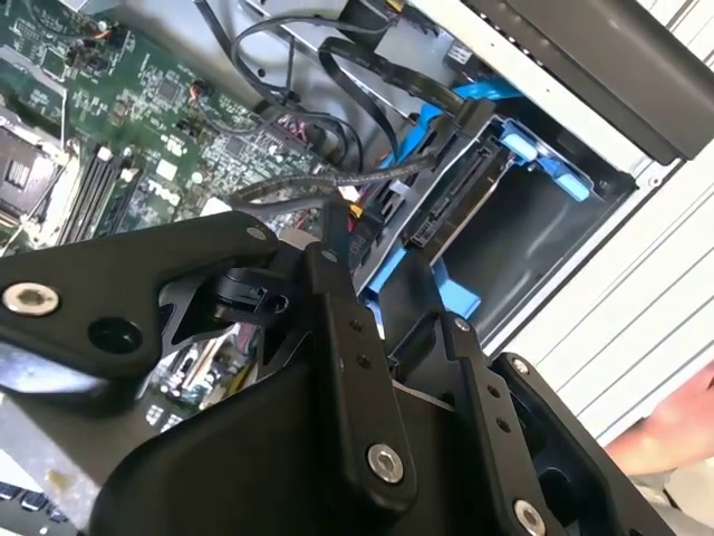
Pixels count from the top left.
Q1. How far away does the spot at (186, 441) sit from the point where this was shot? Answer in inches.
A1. 2.5

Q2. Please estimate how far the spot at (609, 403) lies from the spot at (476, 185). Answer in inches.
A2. 13.9

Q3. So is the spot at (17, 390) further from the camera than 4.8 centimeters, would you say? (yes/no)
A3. Yes

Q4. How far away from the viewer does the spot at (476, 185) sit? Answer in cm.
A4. 20.6

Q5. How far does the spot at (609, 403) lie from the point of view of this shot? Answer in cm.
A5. 43.9

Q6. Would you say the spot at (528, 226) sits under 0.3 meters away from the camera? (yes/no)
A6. Yes

